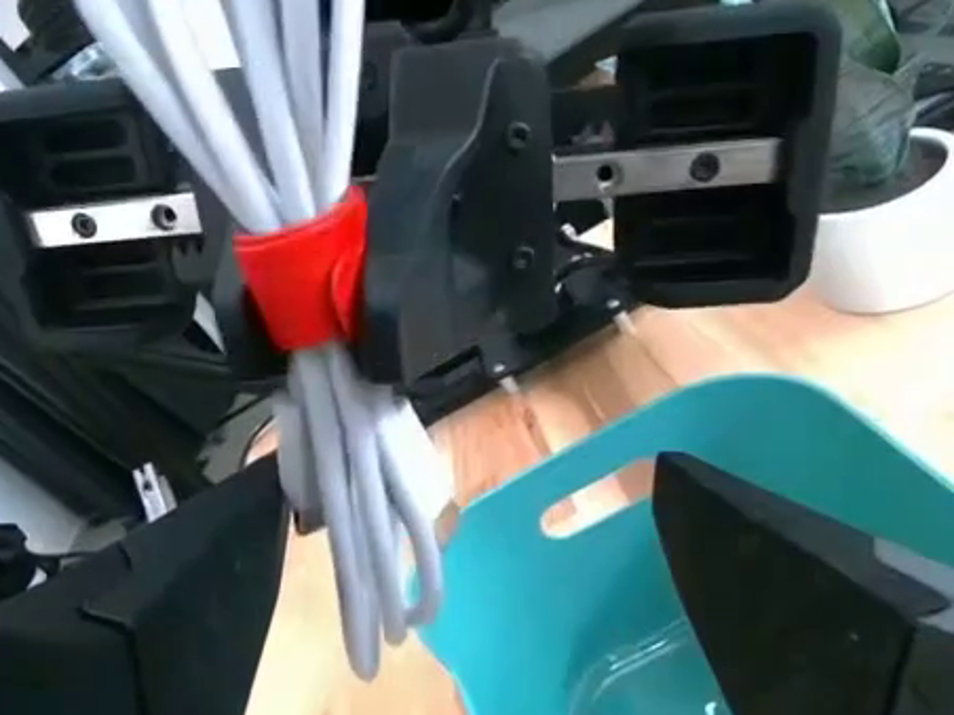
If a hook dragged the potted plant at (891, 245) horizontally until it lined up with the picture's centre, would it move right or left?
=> Left
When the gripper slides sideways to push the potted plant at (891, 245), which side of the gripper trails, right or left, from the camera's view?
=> Left
